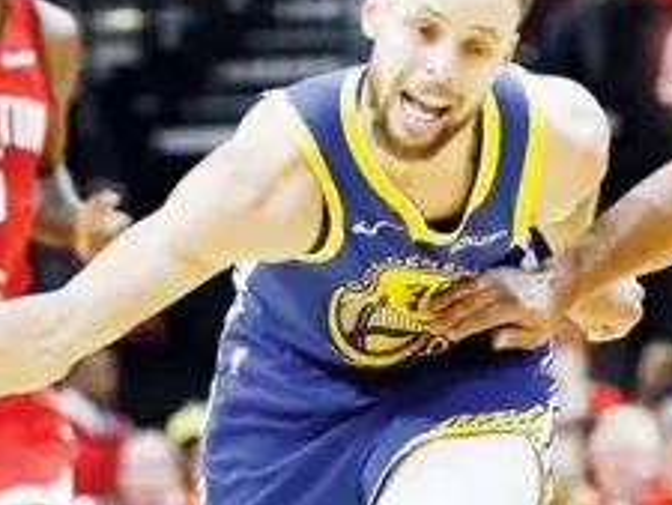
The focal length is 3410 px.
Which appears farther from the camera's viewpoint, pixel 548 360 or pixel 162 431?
pixel 162 431

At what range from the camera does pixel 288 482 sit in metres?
6.49

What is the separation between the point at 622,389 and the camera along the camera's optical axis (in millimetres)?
14116

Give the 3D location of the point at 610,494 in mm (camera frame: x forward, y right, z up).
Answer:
(12416, 1002, -884)

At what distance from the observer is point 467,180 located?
6.29 metres

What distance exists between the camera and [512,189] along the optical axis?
633cm

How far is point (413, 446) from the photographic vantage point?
6.39 metres

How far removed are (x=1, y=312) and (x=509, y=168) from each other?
3.18ft

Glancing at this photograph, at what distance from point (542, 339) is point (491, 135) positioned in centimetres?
41

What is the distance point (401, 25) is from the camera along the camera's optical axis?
6.15 meters

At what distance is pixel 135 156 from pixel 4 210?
24.1 feet

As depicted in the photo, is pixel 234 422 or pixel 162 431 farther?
pixel 162 431

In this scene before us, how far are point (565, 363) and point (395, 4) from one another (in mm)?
7116

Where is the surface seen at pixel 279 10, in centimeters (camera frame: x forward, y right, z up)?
(1724, -28, 122)

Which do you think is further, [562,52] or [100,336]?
[562,52]

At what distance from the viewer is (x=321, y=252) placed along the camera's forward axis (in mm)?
6319

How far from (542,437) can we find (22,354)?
1.05m

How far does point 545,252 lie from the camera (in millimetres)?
7187

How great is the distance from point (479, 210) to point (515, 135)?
16 centimetres

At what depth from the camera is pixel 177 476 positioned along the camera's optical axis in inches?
503

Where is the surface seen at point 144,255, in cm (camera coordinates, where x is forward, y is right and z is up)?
(613, -34, -1)
